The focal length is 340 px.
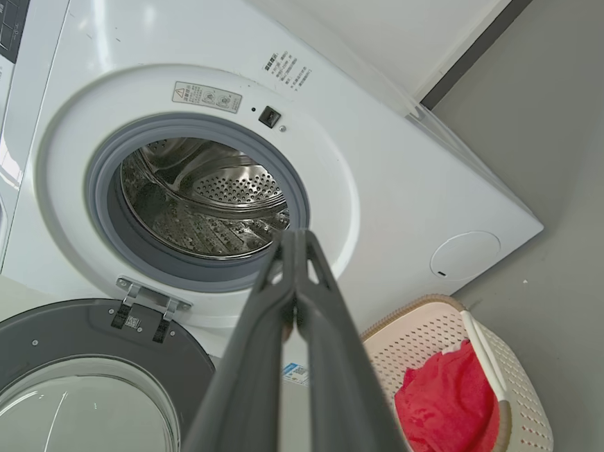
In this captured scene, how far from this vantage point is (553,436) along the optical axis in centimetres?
45.6

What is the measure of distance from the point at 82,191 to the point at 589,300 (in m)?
0.759

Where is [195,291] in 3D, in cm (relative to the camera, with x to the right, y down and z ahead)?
(-20.4, 12.3, 64.6)

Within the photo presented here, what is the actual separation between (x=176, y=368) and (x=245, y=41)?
53.7 centimetres

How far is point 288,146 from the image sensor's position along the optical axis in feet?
1.543

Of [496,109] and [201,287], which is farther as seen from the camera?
[496,109]

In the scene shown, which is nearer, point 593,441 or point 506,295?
point 593,441

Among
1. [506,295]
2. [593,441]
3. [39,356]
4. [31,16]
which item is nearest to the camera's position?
[31,16]

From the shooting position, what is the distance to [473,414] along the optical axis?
47.8 centimetres

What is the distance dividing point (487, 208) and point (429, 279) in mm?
160

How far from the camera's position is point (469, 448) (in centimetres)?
47.0

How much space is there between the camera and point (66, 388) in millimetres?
507

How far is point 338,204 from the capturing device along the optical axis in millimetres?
531

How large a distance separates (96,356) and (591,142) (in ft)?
2.970

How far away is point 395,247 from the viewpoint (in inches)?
22.33

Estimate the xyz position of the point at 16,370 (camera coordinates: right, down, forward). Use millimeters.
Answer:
(-426, 216, 485)

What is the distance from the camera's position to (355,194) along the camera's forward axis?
1.651ft

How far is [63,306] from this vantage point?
547 millimetres

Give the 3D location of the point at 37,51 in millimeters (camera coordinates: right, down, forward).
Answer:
(-302, -199, 368)

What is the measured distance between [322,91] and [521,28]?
2.508 feet

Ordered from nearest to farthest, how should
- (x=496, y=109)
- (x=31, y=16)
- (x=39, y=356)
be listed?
(x=31, y=16)
(x=39, y=356)
(x=496, y=109)

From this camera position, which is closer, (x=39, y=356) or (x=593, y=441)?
(x=593, y=441)

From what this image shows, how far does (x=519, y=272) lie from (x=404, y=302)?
0.200 metres
